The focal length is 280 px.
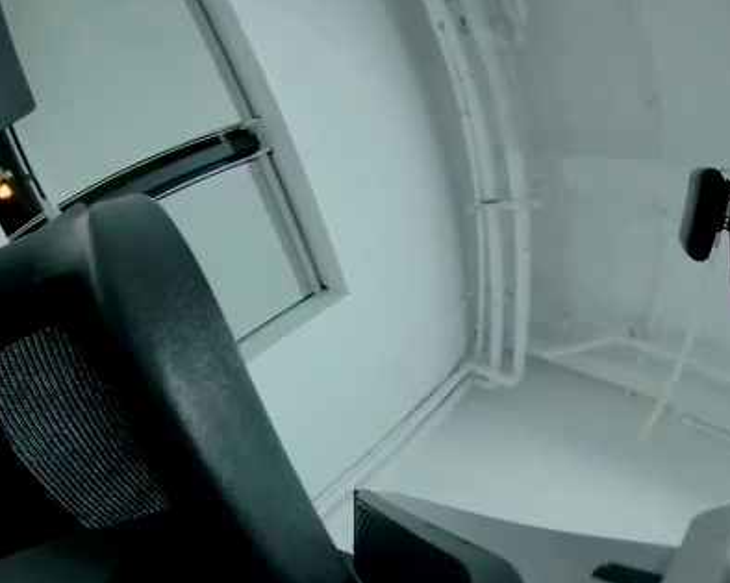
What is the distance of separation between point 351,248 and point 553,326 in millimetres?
2007

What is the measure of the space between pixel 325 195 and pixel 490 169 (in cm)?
97.8

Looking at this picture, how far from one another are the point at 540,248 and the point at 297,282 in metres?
1.962

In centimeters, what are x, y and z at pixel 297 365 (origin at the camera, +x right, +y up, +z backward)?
(-28.8, -31.6, -115.1)

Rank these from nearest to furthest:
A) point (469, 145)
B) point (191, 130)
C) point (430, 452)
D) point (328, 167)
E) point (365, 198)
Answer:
point (191, 130)
point (328, 167)
point (365, 198)
point (469, 145)
point (430, 452)

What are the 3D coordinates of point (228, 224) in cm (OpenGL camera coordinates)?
(-54.1, 29.2, -107.3)

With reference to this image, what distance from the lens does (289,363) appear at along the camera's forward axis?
3.688ft

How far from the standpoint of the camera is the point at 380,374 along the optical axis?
1.543 metres

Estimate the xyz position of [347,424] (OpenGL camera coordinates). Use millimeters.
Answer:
(-80, -727, -1421)

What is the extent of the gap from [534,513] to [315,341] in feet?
5.526

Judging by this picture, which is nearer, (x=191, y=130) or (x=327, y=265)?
(x=191, y=130)

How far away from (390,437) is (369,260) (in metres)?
1.151

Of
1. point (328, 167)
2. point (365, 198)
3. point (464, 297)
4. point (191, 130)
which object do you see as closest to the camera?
point (191, 130)

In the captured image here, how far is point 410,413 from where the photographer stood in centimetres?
182.4

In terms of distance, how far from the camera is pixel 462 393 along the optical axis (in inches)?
85.56

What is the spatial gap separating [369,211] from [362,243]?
155mm

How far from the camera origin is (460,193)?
1.855 m

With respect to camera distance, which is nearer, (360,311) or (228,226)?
(228,226)

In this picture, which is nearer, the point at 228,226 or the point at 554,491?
the point at 228,226

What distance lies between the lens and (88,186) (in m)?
0.668

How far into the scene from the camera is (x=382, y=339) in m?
1.513

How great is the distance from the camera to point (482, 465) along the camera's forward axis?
1651 mm

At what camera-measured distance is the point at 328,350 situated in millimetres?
1261
